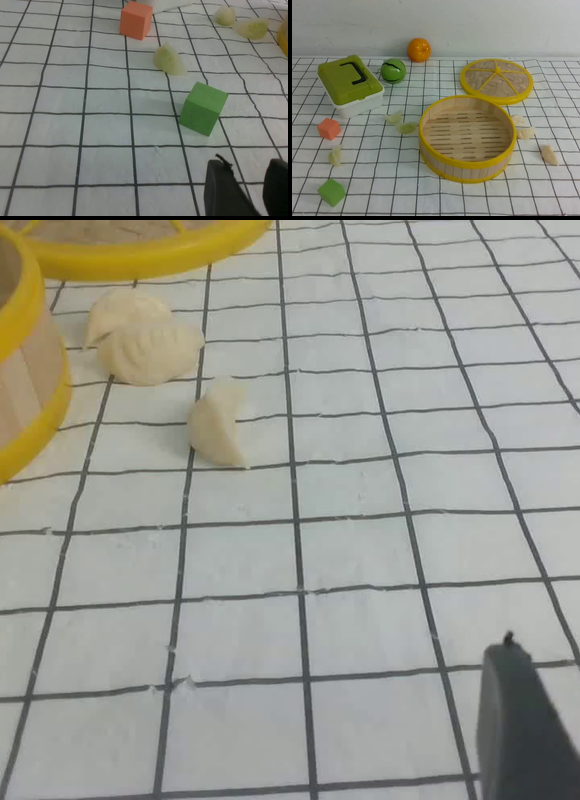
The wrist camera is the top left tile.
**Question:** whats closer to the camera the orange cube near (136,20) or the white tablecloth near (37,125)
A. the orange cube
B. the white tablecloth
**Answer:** B

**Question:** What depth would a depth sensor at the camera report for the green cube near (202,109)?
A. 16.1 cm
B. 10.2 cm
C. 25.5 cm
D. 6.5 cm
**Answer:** C

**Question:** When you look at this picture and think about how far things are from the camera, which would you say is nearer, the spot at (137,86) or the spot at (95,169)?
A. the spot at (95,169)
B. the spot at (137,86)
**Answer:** A

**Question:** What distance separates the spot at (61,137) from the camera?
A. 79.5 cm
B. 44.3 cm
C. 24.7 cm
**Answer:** C

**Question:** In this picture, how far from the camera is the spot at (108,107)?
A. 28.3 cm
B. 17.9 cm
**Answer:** A

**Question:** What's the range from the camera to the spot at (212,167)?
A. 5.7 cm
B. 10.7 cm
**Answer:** B

